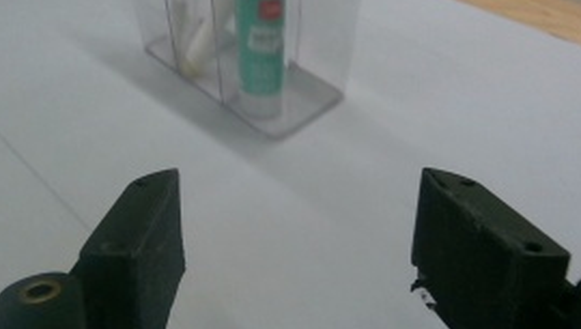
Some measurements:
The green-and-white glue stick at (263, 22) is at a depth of 19.8 cm.
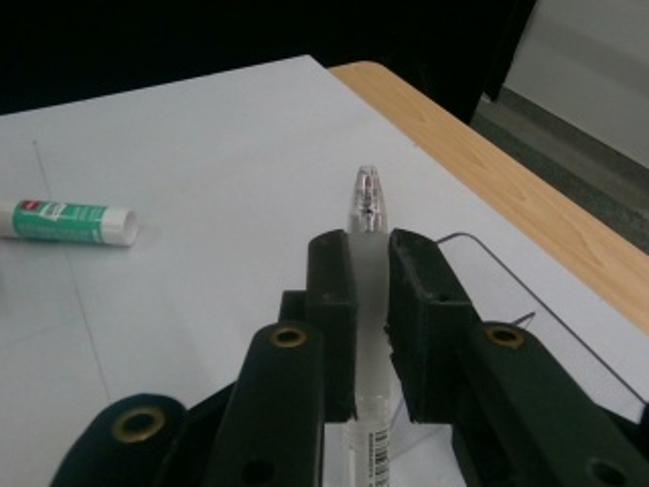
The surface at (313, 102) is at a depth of 43.8 cm.
